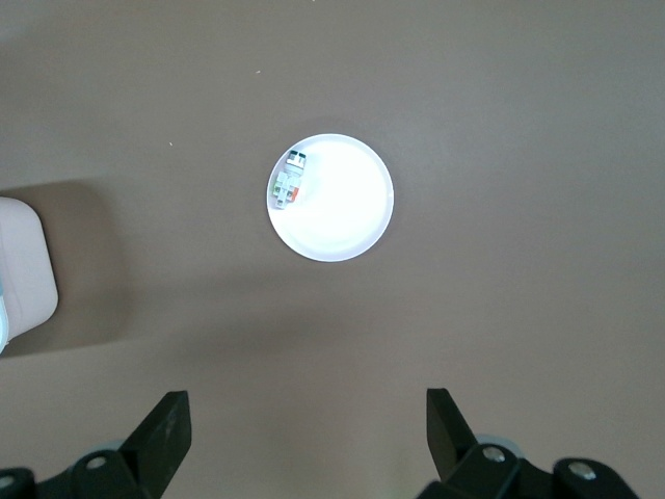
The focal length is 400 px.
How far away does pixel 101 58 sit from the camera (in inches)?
22.98

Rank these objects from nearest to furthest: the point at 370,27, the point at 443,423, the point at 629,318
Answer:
the point at 443,423, the point at 370,27, the point at 629,318

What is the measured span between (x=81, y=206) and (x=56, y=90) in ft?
0.564

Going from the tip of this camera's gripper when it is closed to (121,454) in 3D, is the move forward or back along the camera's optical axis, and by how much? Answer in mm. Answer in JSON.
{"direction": "back", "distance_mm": 50}

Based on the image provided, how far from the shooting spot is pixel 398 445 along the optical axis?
644 mm

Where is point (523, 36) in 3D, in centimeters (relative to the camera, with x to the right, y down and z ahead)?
(26.9, -30.6, 56.9)

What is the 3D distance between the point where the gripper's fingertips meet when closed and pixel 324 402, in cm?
50.7

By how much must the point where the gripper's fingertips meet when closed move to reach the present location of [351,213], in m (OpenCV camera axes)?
(0.036, -0.116, 0.438)

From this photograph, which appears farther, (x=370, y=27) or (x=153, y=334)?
(x=153, y=334)

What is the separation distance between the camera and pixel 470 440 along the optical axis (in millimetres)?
115

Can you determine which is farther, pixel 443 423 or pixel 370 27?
pixel 370 27

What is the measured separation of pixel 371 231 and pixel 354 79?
0.222 meters

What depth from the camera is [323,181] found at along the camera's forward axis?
59.7 cm

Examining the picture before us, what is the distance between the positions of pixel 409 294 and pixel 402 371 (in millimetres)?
123

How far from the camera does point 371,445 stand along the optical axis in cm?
64.5

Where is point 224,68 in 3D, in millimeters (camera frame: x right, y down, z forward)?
(-160, -266, 582)

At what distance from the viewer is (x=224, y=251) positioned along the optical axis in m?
0.613

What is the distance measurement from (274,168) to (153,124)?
19.7cm

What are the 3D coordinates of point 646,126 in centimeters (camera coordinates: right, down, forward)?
(45.4, -18.2, 58.0)

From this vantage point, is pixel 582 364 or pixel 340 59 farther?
pixel 582 364

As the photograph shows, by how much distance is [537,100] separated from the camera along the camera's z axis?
579mm

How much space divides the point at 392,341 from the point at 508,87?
16.25 inches

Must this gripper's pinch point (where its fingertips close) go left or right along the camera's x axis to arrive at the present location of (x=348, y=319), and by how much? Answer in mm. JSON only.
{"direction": "right", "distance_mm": 32}

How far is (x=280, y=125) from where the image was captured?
23.24 inches

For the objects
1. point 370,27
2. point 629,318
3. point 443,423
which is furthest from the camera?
point 629,318

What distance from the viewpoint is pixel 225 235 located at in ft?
2.004

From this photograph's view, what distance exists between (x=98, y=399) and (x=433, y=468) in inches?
21.84
